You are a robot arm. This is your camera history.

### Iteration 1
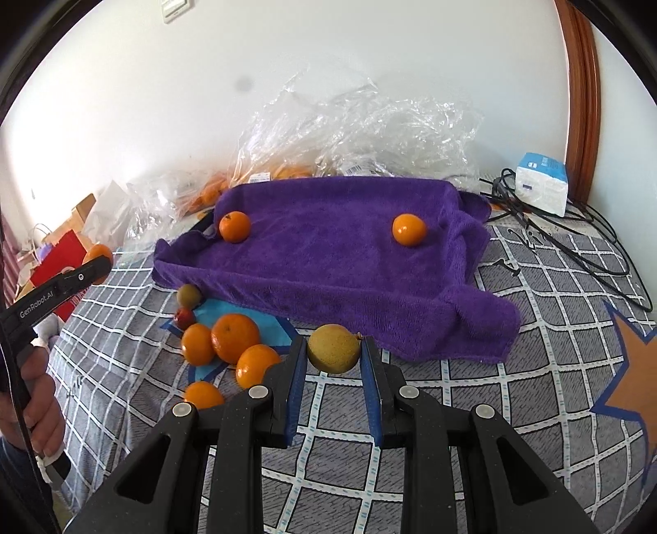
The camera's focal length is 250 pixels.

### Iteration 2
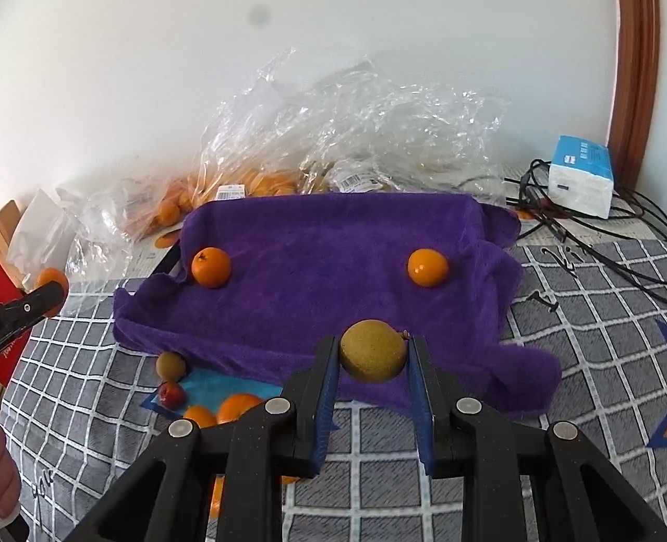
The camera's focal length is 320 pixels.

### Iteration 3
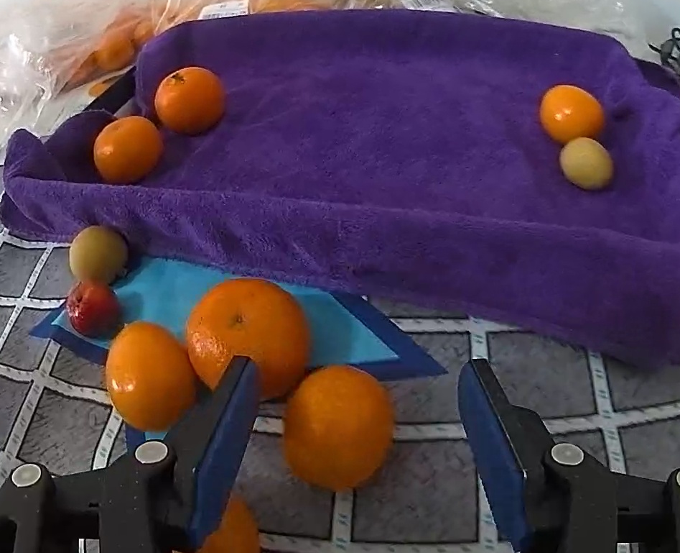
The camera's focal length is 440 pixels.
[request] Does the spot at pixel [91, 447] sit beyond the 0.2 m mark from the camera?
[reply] no
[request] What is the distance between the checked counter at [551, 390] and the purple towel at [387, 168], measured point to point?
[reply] 0.123 m
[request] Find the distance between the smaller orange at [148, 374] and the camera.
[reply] 0.125 m
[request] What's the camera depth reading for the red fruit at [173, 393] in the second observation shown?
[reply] 0.223 m
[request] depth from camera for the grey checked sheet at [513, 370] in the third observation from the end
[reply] 0.136 m
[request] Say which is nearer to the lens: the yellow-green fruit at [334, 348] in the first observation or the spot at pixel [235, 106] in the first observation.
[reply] the yellow-green fruit at [334, 348] in the first observation
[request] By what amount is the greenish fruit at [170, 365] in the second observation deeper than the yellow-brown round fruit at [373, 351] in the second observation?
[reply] 0.130 m
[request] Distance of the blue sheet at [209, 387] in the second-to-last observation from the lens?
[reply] 0.239 m
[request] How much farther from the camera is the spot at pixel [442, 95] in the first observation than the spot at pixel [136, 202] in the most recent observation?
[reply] 0.165 m
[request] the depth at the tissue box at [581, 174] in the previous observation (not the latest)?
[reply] 0.284 m
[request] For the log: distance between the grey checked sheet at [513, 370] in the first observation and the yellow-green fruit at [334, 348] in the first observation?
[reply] 0.133 m
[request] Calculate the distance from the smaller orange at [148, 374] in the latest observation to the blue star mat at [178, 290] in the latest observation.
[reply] 0.055 m
